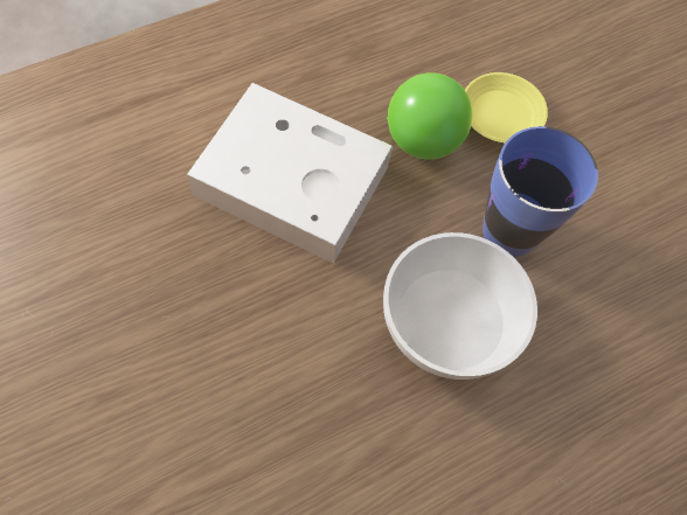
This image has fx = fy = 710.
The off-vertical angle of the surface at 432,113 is 56°.
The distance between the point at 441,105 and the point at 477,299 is 12.7cm.
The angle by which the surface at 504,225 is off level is 82°.
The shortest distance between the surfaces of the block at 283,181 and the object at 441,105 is 0.6cm.
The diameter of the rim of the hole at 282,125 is 0.9cm.
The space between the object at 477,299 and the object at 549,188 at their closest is 0.9cm.
